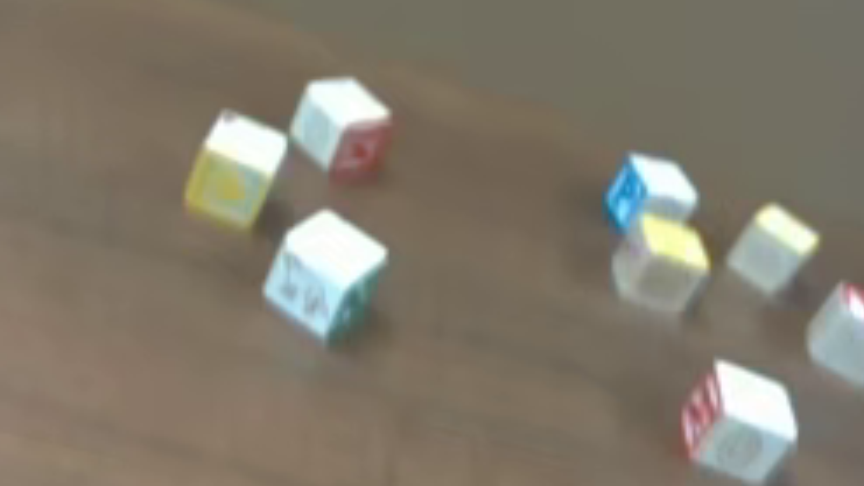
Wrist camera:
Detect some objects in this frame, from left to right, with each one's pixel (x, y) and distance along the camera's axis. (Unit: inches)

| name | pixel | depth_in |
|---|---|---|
| small white cube | [239, 159] | 17.6 |
| small white cube | [323, 274] | 16.1 |
| small white cube | [337, 124] | 20.0 |
| small white cube | [648, 183] | 22.2 |
| small white cube | [659, 263] | 20.0 |
| small white cube | [743, 424] | 16.5 |
| small white cube | [774, 246] | 22.3 |

